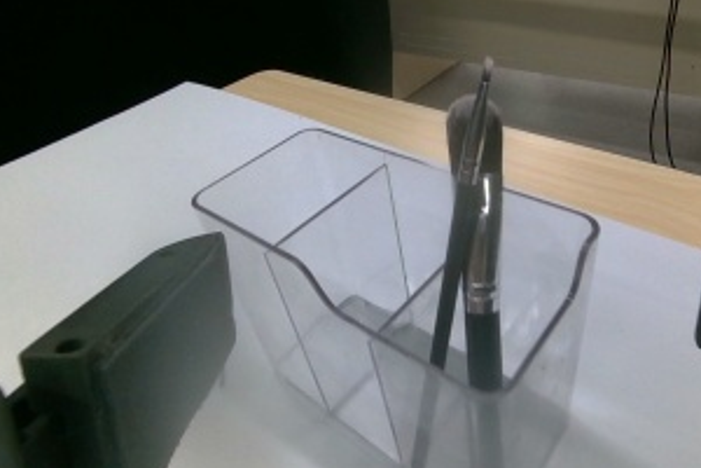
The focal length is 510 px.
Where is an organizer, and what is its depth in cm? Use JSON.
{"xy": [328, 211], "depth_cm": 17.4}
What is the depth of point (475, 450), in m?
0.143
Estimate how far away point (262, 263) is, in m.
0.165
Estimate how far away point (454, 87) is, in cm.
198.4
